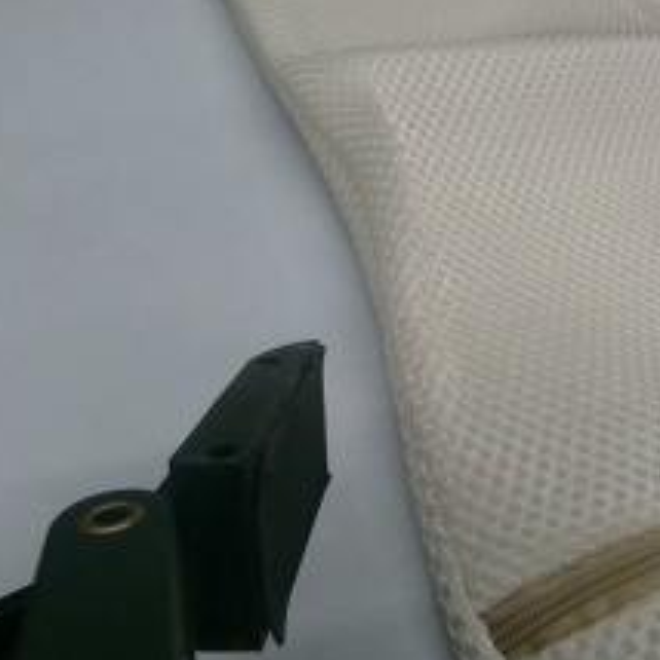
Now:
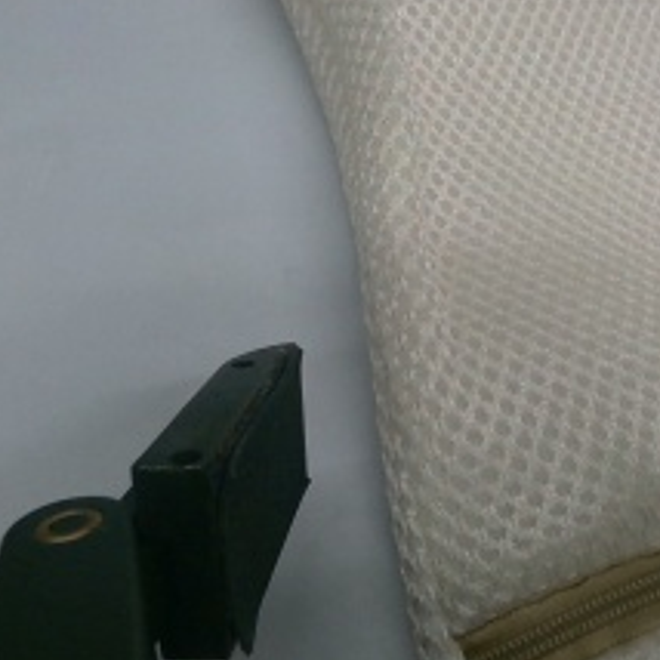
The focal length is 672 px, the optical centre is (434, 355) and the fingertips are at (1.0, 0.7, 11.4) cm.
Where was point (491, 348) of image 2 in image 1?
[493, 390]
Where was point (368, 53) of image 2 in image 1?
[383, 182]
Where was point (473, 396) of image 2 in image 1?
[481, 424]
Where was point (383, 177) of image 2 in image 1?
[400, 268]
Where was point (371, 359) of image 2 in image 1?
[395, 411]
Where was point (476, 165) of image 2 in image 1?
[471, 261]
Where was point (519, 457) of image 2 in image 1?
[521, 468]
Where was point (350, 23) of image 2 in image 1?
[367, 162]
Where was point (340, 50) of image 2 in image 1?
[361, 182]
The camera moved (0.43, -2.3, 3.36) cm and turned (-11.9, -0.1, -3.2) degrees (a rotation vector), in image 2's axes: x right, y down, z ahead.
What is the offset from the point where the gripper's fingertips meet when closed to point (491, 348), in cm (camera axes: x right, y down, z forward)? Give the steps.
Match in image 1: (493, 390)
Lens distortion: small
With the camera's turn undone = (493, 390) rotated by (11.9, 0.1, 3.2) degrees = (497, 253)
Parallax in y = 253 - 348 = -95 px
Pixels from centre = 253 - 355 = -102 px
Depth = (focal length * move down - pixels from centre * move ahead) / parallax = (672 * (-2.3) - (-102) * 3.36) / (-95) = (-1545.6 - (-342.72)) / (-95) = -1202.88 / (-95) = 12.7 cm
Right of the camera = (x - centre x) * depth / focal length = (491 - 434) * 12.7 / 672 = 1.1 cm
Down from the camera = (y - centre y) * depth / focal length = (348 - 355) * 12.7 / 672 = -0.1 cm
Offset = (right, down, depth) - fingertips = (1.1, -0.1, 12.7) - (1.0, 0.7, 11.4) = (0.1, -0.8, 1.3) cm
Would closing now pinch that exact spot? no
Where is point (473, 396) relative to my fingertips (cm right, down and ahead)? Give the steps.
Match in image 1: (481, 424)
Lens distortion: small
With the camera's turn undone = (481, 424) rotated by (11.9, 0.1, 3.2) degrees = (482, 287)
Parallax in y = 287 - 396 = -109 px
Pixels from centre = 287 - 355 = -68 px
Depth = (focal length * move down - pixels from centre * move ahead) / parallax = (672 * (-2.3) - (-68) * 3.36) / (-109) = (-1545.6 - (-228.48)) / (-109) = -1317.12 / (-109) = 12.1 cm
Right of the camera = (x - centre x) * depth / focal length = (473 - 434) * 12.1 / 672 = 0.7 cm
Down from the camera = (y - centre y) * depth / focal length = (396 - 355) * 12.1 / 672 = 0.7 cm
Offset = (right, down, depth) - fingertips = (0.7, 0.7, 12.1) - (1.0, 0.7, 11.4) = (-0.3, 0.0, 0.7) cm
Would closing now pinch that exact spot? maybe
